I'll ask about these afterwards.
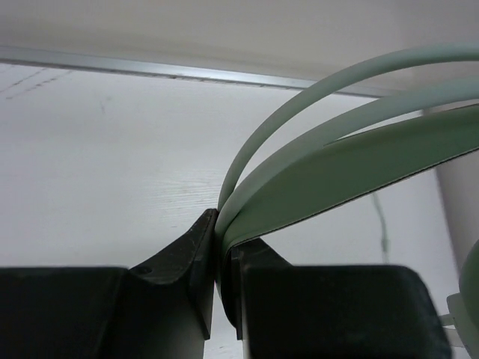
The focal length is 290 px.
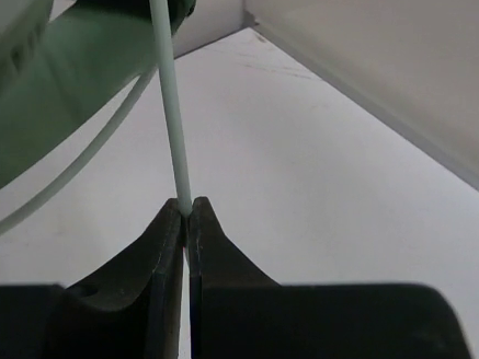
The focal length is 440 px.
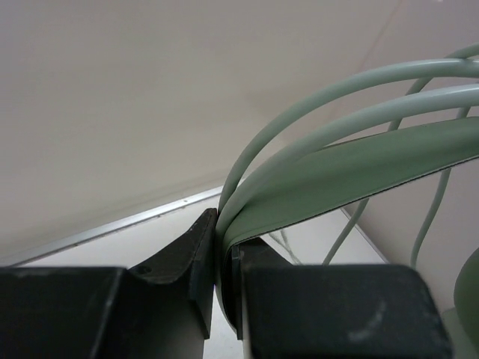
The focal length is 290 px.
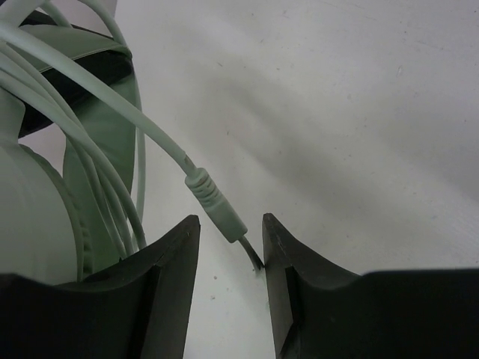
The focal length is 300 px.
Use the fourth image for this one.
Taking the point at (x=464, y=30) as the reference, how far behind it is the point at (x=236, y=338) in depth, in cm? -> 16.1
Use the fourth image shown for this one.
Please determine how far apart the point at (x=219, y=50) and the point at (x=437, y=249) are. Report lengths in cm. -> 28.9
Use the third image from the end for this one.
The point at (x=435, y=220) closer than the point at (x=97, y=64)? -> no
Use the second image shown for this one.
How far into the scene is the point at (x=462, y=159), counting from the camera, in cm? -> 67.7
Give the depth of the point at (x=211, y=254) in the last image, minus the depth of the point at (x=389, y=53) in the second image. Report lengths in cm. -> -34.6
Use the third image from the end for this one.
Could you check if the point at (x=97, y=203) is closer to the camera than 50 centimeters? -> no
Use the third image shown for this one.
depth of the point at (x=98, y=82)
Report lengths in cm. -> 41.0
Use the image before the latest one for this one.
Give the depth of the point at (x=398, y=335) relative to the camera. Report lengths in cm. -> 2.9
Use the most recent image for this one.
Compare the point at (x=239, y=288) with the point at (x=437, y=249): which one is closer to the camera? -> point at (x=437, y=249)
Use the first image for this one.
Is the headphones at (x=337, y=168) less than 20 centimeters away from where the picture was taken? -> yes
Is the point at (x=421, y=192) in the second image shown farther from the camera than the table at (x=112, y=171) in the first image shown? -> yes
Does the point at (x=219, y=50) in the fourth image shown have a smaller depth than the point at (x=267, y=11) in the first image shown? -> yes
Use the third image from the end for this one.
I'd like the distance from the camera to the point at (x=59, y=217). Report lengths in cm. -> 64.5
